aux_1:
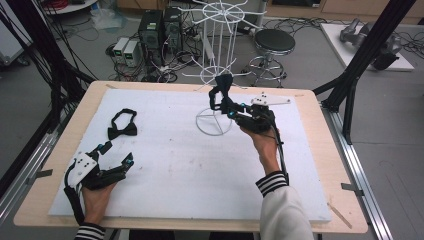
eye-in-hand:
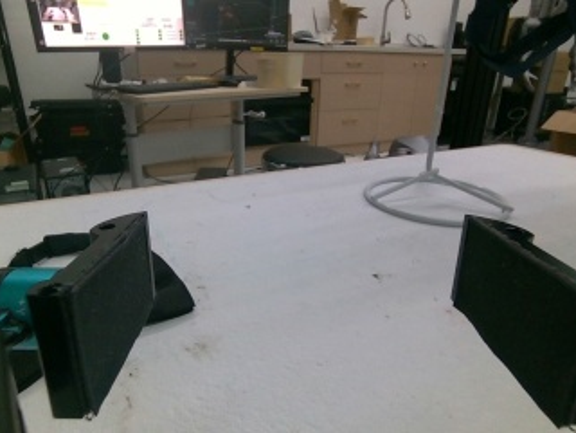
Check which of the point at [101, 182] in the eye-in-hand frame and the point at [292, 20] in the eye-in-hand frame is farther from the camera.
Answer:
the point at [292, 20] in the eye-in-hand frame
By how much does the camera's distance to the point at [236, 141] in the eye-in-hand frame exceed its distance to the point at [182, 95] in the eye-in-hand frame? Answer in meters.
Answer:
0.68m
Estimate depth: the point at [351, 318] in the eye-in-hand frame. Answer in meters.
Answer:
0.22m
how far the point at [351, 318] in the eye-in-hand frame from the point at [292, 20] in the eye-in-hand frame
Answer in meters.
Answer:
2.98m
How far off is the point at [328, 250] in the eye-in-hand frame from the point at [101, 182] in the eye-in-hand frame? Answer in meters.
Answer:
2.45m
